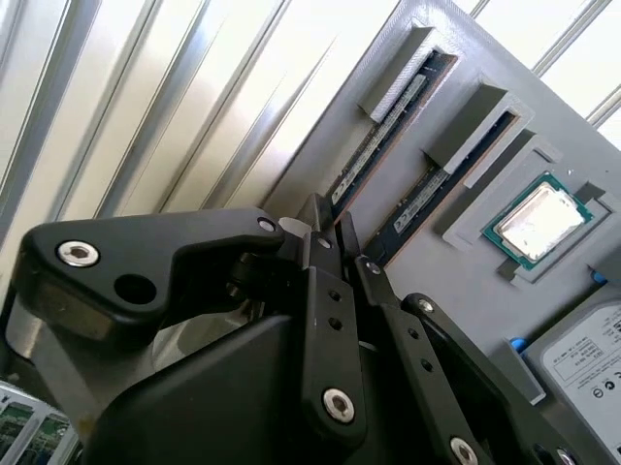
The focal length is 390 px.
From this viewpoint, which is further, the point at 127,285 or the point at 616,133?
the point at 616,133

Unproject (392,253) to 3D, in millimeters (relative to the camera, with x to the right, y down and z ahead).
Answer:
(35, 9, 162)

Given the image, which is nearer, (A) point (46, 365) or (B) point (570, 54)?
(A) point (46, 365)

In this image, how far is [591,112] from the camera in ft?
0.547

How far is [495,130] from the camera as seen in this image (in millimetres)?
141

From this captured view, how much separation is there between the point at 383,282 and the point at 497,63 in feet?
0.334

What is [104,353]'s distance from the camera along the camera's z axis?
63 mm

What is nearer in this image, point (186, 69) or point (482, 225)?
point (186, 69)

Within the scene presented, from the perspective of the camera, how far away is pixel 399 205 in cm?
17.6

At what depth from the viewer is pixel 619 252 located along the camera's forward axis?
0.619 ft

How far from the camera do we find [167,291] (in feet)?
0.227

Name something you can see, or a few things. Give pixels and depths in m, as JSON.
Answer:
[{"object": "silver boxy hard drive", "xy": [582, 350], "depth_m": 0.191}, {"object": "square processor", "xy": [539, 218], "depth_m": 0.171}]

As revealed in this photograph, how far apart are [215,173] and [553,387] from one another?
0.200 m

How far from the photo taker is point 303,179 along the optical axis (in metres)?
0.173

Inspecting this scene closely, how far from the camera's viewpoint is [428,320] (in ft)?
0.365

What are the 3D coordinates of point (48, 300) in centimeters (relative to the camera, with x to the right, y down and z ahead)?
(-4.2, 1.1, 6.1)

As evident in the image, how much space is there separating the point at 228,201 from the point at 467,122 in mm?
109

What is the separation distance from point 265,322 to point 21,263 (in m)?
0.045
